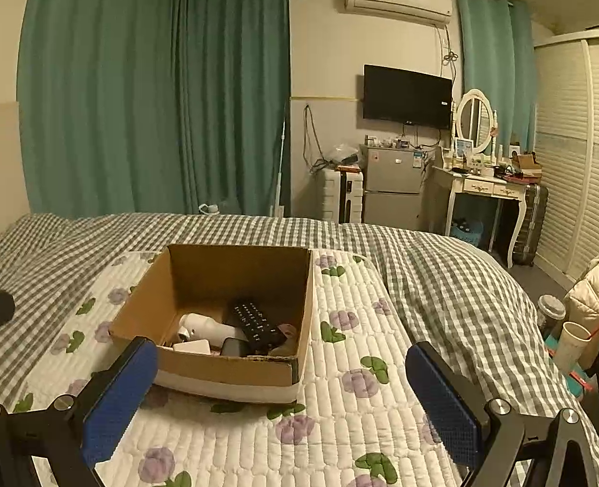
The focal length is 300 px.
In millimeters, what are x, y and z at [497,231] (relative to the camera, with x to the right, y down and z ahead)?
(1782, -119, 2241)

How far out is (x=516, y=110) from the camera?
1.92 m

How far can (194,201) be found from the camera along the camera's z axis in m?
2.45

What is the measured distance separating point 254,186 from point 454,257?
2098mm

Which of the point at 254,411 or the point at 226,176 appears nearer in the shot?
the point at 254,411

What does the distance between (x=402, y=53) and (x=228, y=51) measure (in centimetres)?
141.1

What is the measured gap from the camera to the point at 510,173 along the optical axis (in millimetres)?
1841

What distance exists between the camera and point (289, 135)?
2.26 m

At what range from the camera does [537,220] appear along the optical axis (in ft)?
6.15

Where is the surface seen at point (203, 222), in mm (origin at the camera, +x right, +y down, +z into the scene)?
(-250, -55, 752)

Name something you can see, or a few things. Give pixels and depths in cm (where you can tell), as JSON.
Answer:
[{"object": "quilted floral mat", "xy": [308, 452], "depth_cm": 25.8}, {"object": "dark phone-like slab", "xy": [234, 346], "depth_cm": 35.0}, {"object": "checked bedcover", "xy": [453, 277], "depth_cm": 46.5}, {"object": "black remote control", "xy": [257, 324], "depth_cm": 37.2}, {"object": "cardboard box", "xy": [231, 316], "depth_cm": 43.4}, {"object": "small white block", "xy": [193, 346]}]

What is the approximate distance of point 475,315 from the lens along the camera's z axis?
0.37m

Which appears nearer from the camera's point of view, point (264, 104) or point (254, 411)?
point (254, 411)

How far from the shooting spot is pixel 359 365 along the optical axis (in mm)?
361

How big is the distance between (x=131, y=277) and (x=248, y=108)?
2045 millimetres

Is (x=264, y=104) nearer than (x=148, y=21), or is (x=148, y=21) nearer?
(x=148, y=21)

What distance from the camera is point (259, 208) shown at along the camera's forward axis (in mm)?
2500

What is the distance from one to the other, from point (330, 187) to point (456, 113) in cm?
127.4
